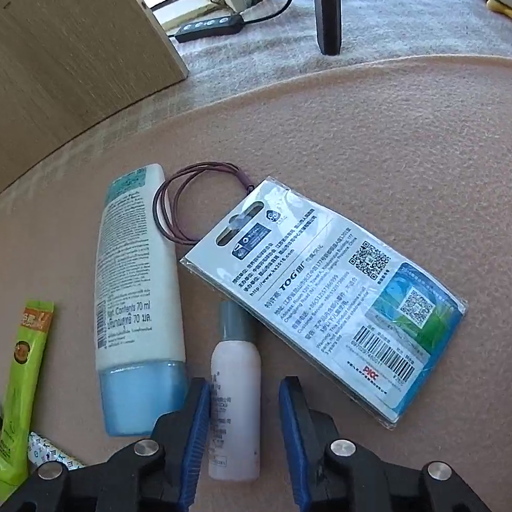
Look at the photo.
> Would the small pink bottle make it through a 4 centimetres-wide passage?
Yes
